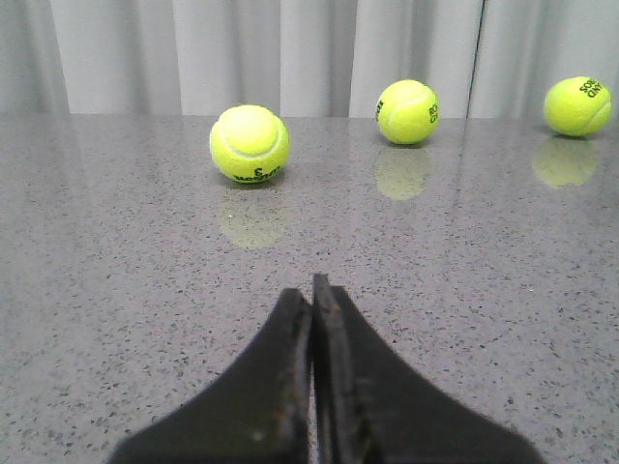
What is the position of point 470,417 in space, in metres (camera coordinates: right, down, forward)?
(0.022, 0.028, 0.066)

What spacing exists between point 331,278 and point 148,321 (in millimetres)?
106

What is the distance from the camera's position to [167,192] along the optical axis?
42.0cm

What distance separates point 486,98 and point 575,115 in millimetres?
130

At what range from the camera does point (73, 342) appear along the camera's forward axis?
23.9 centimetres

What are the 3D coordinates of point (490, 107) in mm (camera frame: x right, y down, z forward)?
(241, -137, 638)

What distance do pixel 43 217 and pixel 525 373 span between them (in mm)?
361

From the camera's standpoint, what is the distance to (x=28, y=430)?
191mm

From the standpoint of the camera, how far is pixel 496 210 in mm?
373

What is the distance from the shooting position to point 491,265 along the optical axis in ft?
0.977

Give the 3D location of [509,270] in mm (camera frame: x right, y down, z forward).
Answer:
(122, 36, 292)

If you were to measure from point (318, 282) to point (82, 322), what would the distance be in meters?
0.183

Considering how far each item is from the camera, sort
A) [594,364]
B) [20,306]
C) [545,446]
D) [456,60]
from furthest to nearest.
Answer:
[456,60] > [20,306] > [594,364] > [545,446]

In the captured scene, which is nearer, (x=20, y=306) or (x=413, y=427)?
(x=413, y=427)

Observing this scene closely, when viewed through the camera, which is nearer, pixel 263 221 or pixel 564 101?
pixel 263 221

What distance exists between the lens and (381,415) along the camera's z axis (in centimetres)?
6.5

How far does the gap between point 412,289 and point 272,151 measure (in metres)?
0.185

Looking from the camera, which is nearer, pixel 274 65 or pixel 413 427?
pixel 413 427

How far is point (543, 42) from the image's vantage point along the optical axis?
618 mm

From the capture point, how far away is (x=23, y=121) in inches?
26.27

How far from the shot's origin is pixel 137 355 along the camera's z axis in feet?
0.751

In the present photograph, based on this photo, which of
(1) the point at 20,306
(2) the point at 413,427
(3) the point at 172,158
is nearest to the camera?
(2) the point at 413,427

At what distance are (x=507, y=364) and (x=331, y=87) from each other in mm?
491
